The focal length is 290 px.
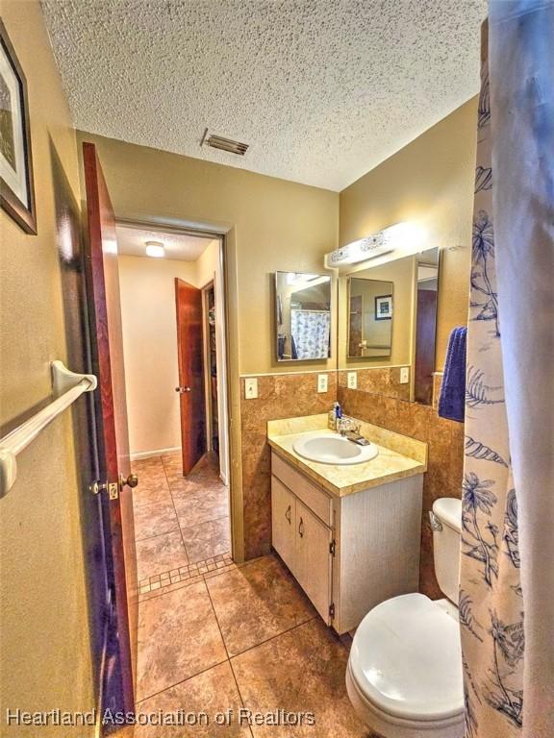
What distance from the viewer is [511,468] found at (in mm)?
511

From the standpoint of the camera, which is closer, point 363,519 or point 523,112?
point 523,112

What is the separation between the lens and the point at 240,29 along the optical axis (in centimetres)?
93

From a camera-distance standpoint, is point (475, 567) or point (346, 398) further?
point (346, 398)

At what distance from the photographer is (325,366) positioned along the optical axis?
2021 mm

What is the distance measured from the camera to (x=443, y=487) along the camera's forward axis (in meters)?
1.34

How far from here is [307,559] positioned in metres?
1.50

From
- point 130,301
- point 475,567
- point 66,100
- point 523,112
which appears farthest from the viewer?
point 130,301

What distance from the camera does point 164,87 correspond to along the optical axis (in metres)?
1.15

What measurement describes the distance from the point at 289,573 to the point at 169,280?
314 cm

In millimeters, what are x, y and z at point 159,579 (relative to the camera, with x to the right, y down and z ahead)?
(-708, 1269, 1756)

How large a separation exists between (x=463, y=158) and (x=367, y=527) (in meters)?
1.66

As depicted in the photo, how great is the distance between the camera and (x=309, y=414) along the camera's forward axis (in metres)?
1.96

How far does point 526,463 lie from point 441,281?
44.1 inches

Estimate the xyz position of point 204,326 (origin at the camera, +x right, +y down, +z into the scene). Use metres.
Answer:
(-0.86, -0.51, 3.46)

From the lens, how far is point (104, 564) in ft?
4.75

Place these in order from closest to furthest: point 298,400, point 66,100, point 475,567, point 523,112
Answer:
point 523,112, point 475,567, point 66,100, point 298,400

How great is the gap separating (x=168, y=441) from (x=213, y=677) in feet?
8.66

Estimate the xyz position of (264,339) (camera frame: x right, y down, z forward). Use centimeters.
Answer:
(-8, -18, 184)

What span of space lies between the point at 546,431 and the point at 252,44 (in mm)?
1399

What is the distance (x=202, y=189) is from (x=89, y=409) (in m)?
1.30

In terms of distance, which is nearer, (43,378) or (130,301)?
(43,378)

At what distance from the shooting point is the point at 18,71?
25.1 inches
